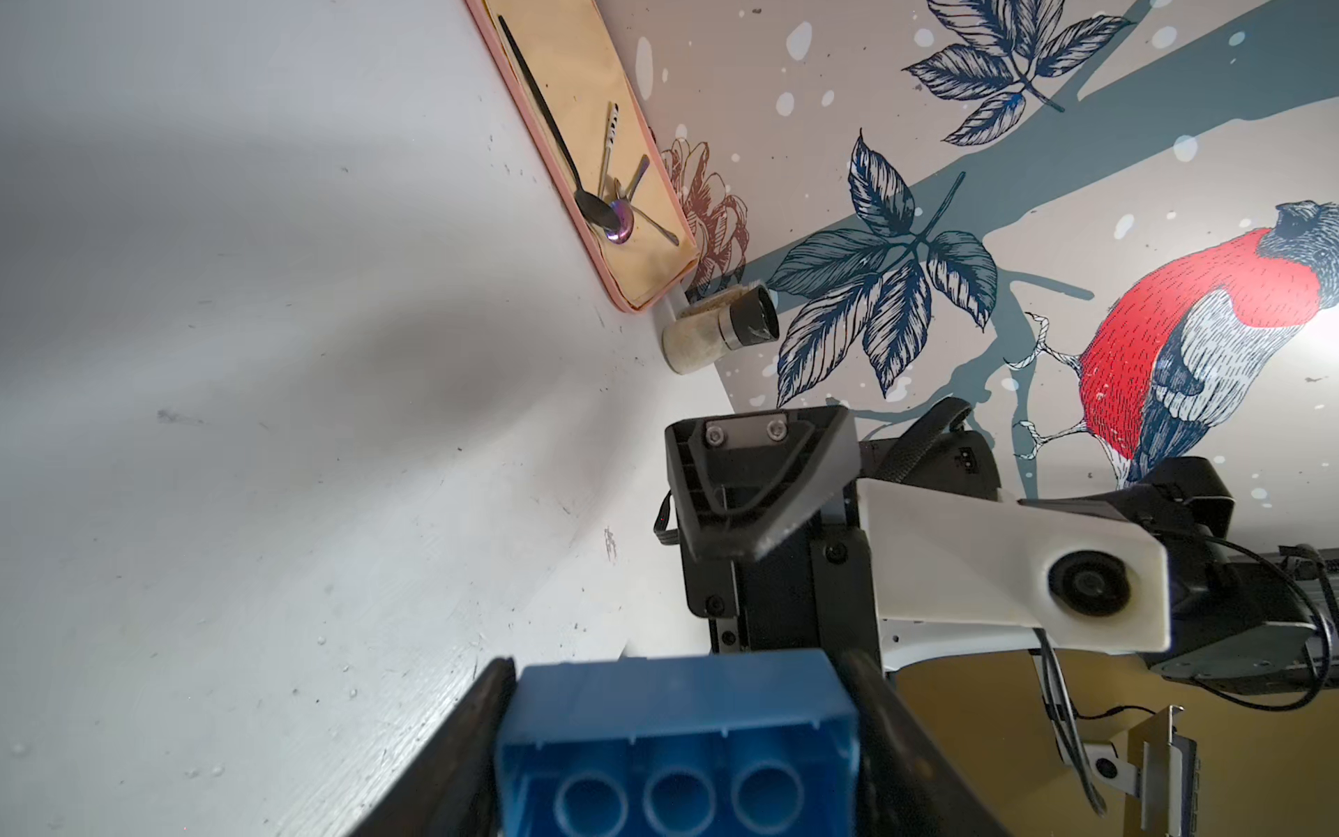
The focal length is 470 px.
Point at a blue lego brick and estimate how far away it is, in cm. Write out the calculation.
Location: (694, 745)
Opposite edges: (496, 743), (858, 743)
Size in the image = 858 - 496 = 362 px
Actual size: about 5.5 cm
Distance = focal length * actual size / size in the image = 470 * 5.5 / 362 = 7.1 cm
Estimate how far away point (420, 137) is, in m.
0.34
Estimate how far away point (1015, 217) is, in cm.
55.3
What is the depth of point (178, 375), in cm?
19.9
